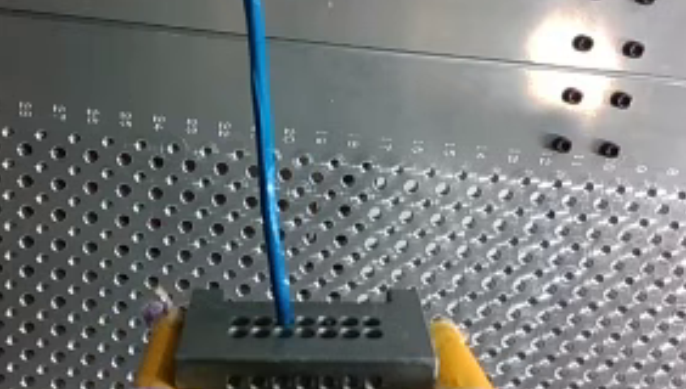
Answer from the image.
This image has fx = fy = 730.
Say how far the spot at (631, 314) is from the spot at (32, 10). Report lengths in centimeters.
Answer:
42.1 centimeters.
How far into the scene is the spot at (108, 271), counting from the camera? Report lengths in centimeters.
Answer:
46.4 centimeters.
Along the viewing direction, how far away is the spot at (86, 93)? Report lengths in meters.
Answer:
0.434 meters.
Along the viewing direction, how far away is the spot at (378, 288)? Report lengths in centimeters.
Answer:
48.1 centimeters.
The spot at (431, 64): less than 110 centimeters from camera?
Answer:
Yes.
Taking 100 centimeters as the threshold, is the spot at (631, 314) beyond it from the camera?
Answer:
No.
